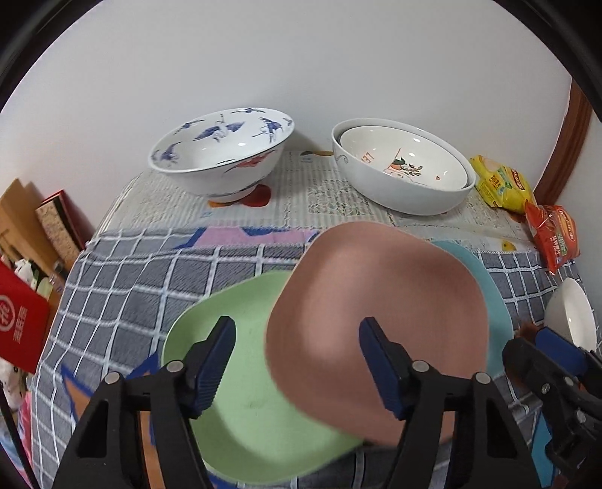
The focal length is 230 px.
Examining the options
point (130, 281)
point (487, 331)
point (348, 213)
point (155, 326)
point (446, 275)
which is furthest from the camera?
point (348, 213)

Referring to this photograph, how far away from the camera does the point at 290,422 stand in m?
0.14

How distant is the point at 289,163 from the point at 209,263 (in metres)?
0.21

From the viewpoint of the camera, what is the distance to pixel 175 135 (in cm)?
25.7

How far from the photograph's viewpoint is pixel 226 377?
0.15 m

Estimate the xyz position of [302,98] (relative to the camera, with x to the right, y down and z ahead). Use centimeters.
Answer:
(0.8, -24.7, 28.7)

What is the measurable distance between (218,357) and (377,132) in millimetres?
358

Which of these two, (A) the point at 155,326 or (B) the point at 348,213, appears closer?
(A) the point at 155,326

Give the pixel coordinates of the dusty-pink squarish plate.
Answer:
(376, 312)

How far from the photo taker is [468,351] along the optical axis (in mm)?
116

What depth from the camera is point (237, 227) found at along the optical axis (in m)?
0.24

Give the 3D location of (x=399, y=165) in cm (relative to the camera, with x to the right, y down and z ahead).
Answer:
(15.7, -14.8, 30.9)

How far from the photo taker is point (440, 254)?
149mm

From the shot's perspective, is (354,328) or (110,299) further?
(110,299)

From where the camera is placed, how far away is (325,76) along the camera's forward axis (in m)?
0.26

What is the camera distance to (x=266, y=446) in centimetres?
12.3

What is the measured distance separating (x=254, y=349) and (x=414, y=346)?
116 millimetres

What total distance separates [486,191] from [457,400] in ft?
1.27

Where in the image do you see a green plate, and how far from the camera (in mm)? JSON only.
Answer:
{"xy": [241, 369], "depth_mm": 159}
